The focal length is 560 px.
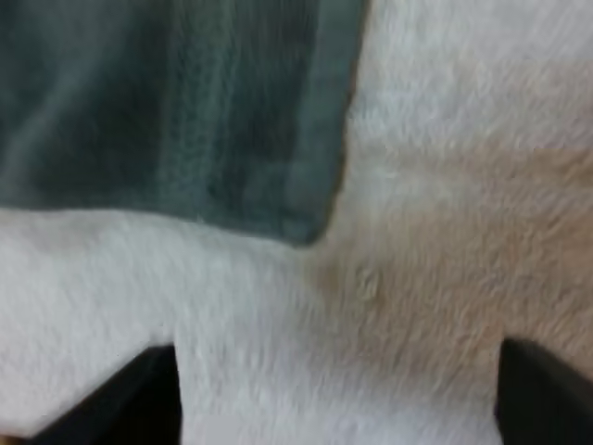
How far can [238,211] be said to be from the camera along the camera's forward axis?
22.7 centimetres

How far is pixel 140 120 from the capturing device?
0.235 m

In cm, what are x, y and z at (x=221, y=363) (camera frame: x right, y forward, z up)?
(-3.4, 23.7, -5.6)

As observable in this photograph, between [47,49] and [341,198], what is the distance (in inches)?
5.60

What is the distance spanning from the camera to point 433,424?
0.220m

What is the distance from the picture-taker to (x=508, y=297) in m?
0.211

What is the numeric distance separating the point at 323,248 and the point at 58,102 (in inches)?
4.96

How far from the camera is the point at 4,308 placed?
0.843ft

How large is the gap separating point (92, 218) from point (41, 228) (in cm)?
2.6

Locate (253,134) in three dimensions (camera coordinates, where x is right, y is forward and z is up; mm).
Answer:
(-20, 225, 38)

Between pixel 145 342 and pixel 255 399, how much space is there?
5.3 centimetres

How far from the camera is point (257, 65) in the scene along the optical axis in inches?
8.76

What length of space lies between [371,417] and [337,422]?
0.045 feet

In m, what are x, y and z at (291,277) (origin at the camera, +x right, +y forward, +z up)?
(-0.005, 0.229, -0.019)

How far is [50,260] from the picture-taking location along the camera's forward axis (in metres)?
0.252

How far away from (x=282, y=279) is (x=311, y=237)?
22mm

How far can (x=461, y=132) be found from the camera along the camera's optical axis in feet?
0.696

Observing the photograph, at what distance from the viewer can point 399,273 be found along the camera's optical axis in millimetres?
219
